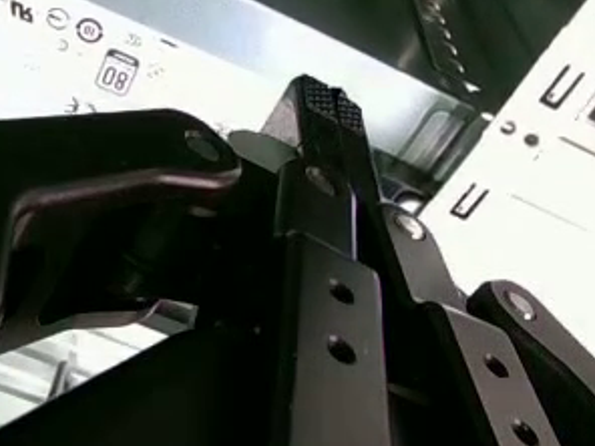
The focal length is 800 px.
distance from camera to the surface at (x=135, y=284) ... 10.7 cm.
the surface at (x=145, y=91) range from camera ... 20.5 cm.
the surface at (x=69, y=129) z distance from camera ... 10.1 cm.
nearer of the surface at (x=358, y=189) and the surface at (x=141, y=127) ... The surface at (x=141, y=127).
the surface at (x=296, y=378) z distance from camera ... 7.7 cm.
